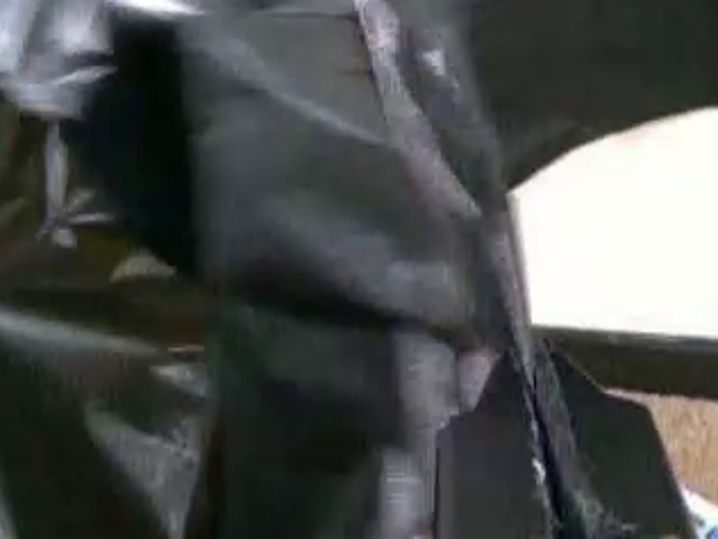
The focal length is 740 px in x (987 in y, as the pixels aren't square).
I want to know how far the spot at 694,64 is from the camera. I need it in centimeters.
Estimated at 43.3 centimeters.
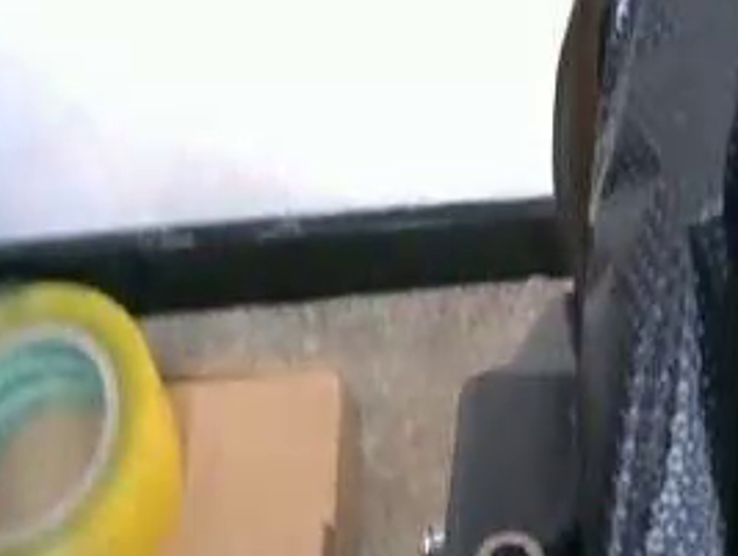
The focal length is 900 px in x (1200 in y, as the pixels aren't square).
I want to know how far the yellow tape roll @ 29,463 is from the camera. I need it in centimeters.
Estimated at 44.2 centimeters.
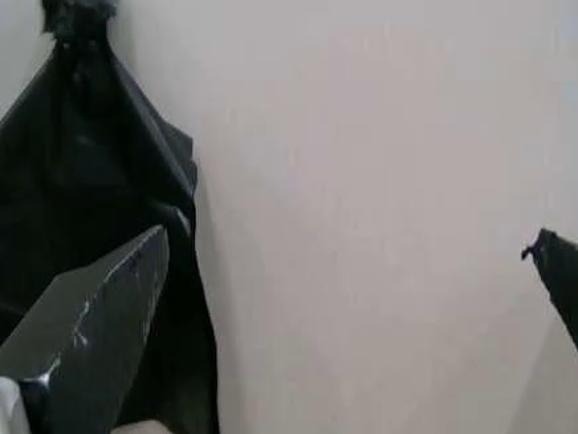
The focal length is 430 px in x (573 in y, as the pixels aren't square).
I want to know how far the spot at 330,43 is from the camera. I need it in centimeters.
Estimated at 46.7 centimeters.
